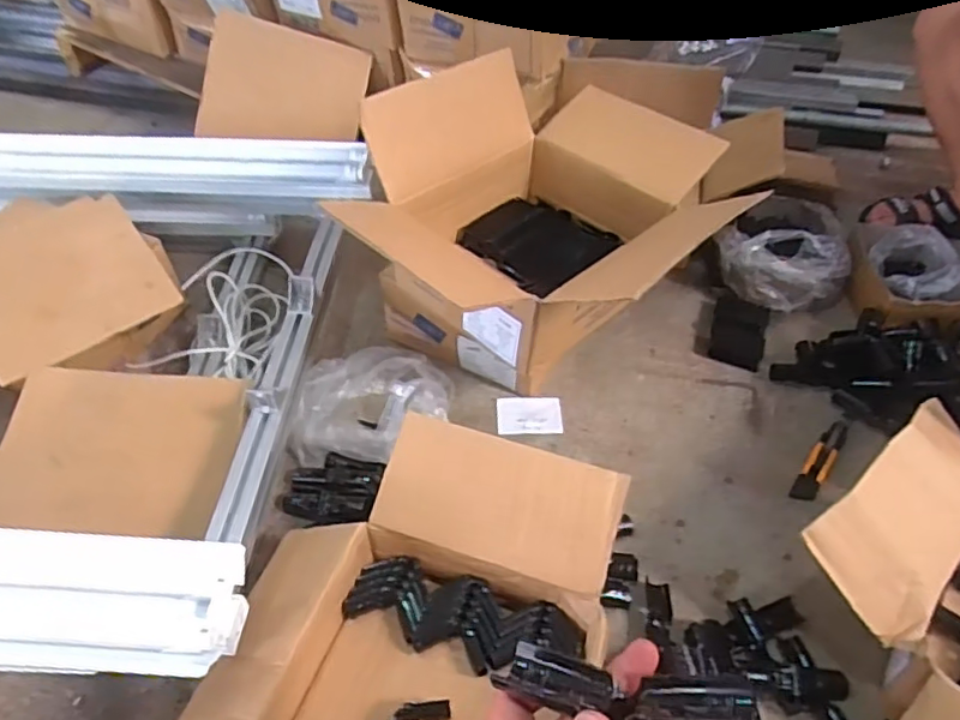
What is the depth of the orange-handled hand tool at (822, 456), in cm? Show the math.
Edges: (843, 420), (799, 500)
Real span parallel to the image plane ≈ 12.7 cm
Apparent span = √((843 - 799)² + (500 - 420)²) = 91 px
Focal length ≈ 690 px
Depth = focal length × real span / apparent span = 690 × 12.7 / 91 = 96.3 cm
